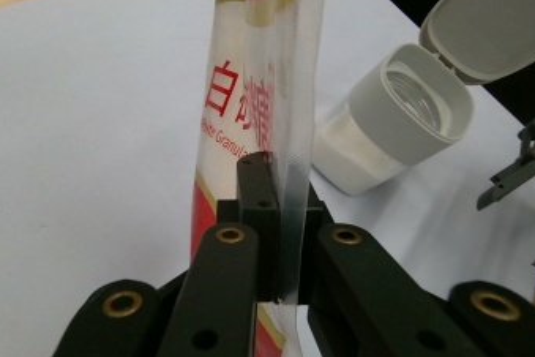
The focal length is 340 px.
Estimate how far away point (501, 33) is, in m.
0.237
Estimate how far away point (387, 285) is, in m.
0.060
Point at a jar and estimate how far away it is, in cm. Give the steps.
Position in the image: (390, 117)
Endpoints: (408, 44), (473, 113)
Size in pixels = √((473 − 408)² + (113 − 44)²) = 95 px
True size ≈ 6.9 cm
Depth = focal length × true size / size in pixels = 340 × 6.9 / 95 = 24.7 cm
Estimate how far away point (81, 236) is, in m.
0.216
